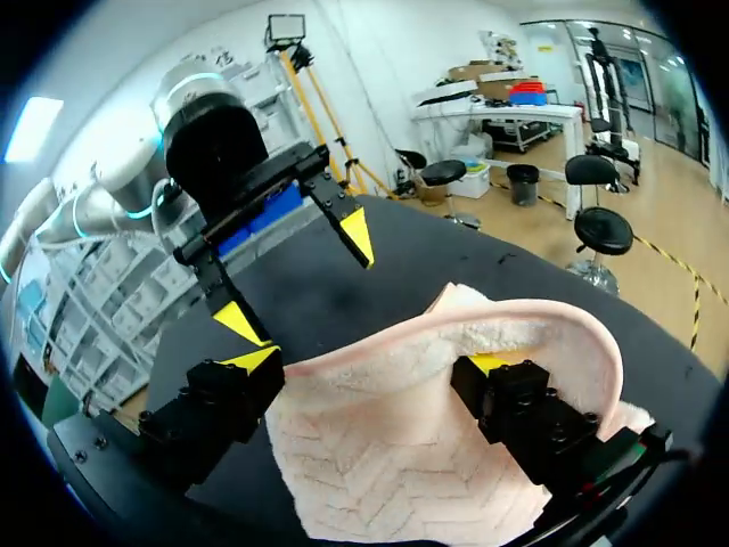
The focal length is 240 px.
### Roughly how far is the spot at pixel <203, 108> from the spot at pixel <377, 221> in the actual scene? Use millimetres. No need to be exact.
367

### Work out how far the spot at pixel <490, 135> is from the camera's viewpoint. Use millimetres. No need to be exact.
2148

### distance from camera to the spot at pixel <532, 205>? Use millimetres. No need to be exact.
1404

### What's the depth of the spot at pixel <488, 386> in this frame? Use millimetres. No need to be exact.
71

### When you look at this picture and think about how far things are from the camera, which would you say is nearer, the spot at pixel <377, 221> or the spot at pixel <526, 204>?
spot at pixel <377, 221>

